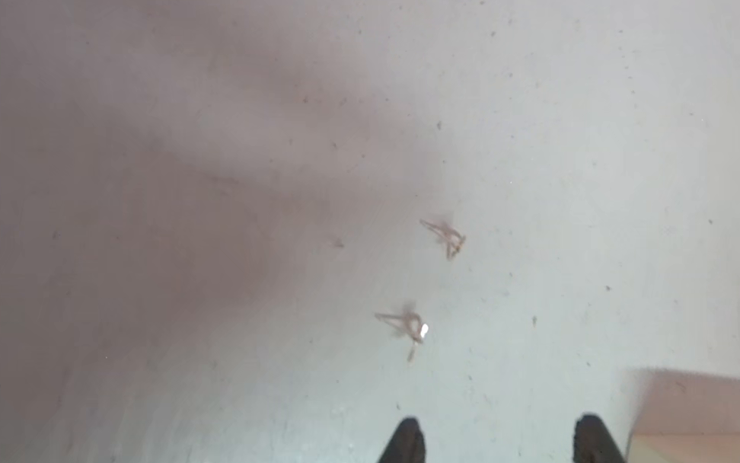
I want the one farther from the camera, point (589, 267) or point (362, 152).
Point (589, 267).

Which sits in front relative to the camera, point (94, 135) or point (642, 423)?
Point (94, 135).

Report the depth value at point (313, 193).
127 millimeters.

